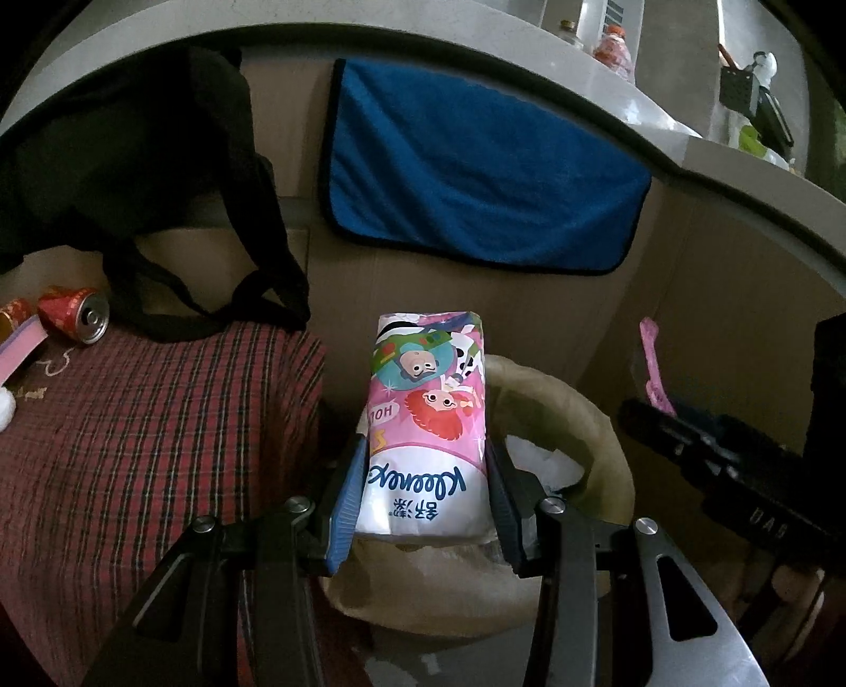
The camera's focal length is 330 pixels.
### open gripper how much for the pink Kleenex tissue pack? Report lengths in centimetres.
4.3cm

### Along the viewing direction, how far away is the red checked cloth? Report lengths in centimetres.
22.5cm

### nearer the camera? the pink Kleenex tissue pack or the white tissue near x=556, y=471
the pink Kleenex tissue pack

